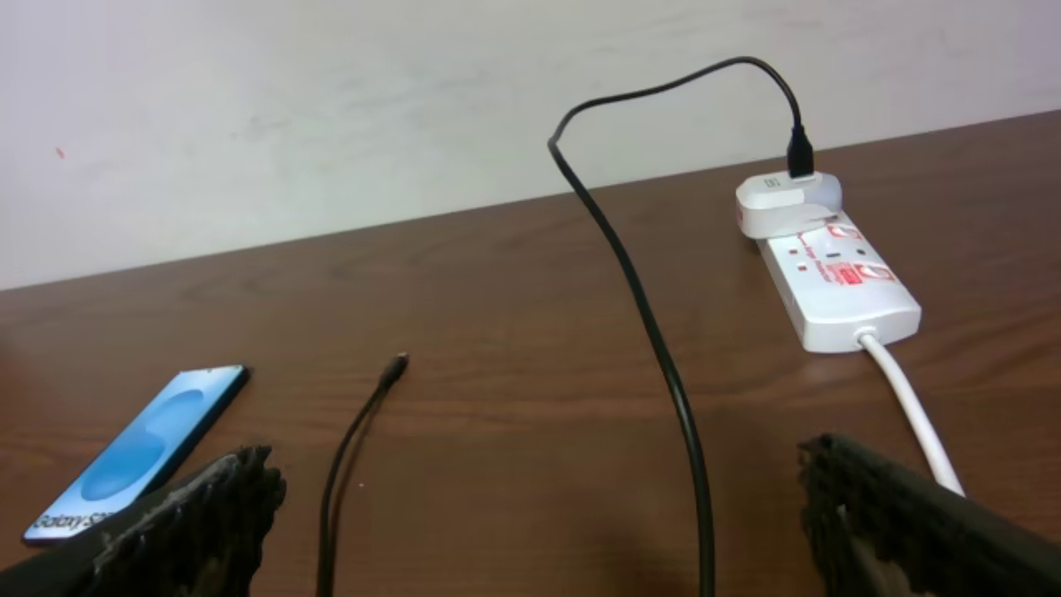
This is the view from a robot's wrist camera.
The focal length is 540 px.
What does the small white plug seen at (786, 206) measure across? Report lengths in cm.
Answer: It's about 5cm across.
What's the range from the camera to the small white plug seen at (786, 206)? Report lengths in cm.
Answer: I'd estimate 38cm.
The small white plug seen at (786, 206) and the phone seen at (150, 448): distance? Report lengths in cm.
Answer: I get 48cm.
Give the true size of the small white plug seen at (786, 206) along its longest axis. Report lengths in cm.
Answer: I make the small white plug seen at (786, 206) about 7cm.
